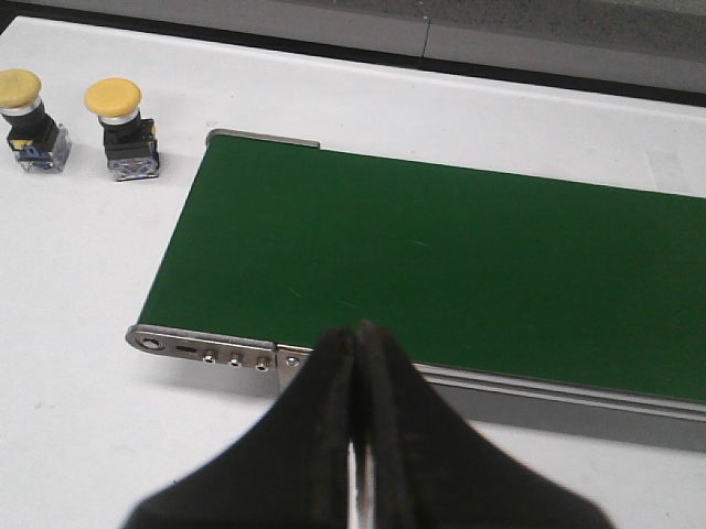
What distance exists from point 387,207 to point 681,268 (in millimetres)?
186

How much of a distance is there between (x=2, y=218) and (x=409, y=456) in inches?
17.24

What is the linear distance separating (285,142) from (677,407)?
0.937ft

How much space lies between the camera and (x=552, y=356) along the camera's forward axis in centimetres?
29.8

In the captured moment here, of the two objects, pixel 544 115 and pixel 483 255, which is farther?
pixel 544 115

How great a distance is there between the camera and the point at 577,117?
0.525 metres

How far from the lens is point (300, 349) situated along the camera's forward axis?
292 millimetres

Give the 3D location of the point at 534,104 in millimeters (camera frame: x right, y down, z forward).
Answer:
(177, -133, 533)

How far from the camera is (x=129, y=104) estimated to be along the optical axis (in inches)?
15.27

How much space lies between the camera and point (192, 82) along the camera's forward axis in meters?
0.515

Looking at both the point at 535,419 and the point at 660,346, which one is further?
the point at 535,419

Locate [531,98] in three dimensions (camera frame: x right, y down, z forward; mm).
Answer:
(175, -140, 537)

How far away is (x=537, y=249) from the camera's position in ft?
1.120

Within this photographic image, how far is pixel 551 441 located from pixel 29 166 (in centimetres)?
43.1

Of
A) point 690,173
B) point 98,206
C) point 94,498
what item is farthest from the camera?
point 690,173

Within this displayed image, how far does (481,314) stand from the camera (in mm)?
311

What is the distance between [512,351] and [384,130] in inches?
10.28

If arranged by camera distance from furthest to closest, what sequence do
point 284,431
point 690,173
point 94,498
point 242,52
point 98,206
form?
point 242,52
point 690,173
point 98,206
point 94,498
point 284,431

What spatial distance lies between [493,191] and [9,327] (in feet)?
1.093

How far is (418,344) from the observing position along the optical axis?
29.7 cm

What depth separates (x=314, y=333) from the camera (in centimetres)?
29.7

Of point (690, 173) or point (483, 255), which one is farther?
point (690, 173)

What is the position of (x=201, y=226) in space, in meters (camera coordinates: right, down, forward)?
(-0.094, -0.008, 0.334)
